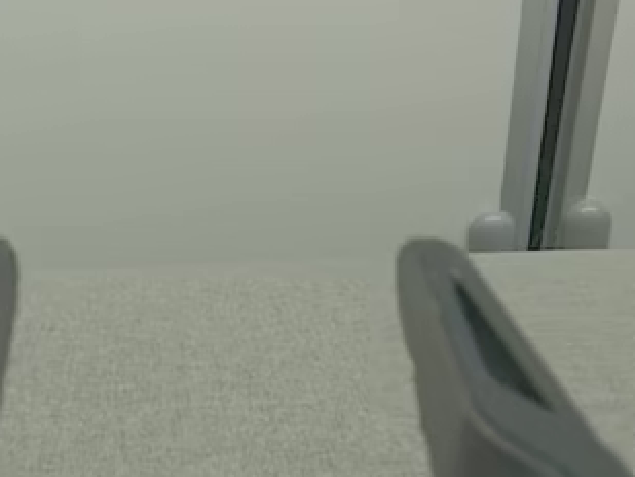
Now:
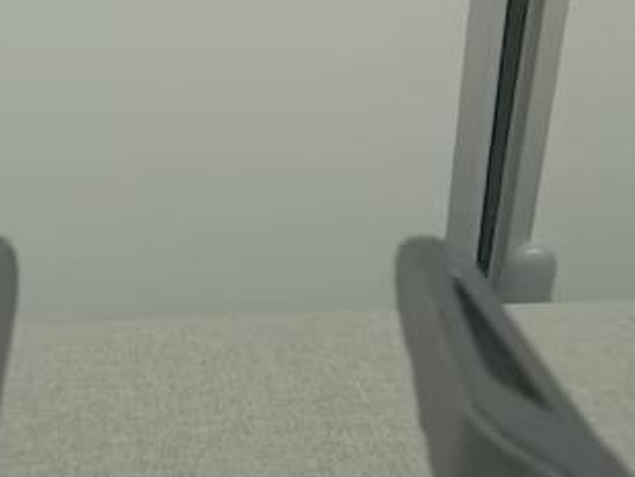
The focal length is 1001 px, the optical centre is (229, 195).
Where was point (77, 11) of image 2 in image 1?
out of view
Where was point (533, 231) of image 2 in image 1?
[587, 187]
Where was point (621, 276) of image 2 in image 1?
out of view
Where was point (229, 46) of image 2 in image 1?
[288, 5]
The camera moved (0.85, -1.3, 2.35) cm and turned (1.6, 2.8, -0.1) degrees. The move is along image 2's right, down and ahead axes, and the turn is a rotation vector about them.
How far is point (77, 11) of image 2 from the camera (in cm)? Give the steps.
Same point in image 1: out of view, so can't triangulate
Depth by eye ≈ 71.2 cm
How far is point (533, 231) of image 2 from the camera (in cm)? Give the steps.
Same point in image 1: (587, 187)
Lens distortion: small
With the camera's turn undone = (587, 187) rotated by (-1.6, -2.8, 0.1) degrees = (533, 215)
Disparity in y = 215 − 231 = -16 px
Pixels from centre = 215 − 195 = 20 px
Depth = (focal length × move down − pixels from centre × move ahead) ÷ disparity = (1001 × (-1.3) − 20 × 2.35) ÷ (-16) = (-1301.3 − 47) ÷ (-16) = -1348.3 ÷ (-16) = 84.3 cm
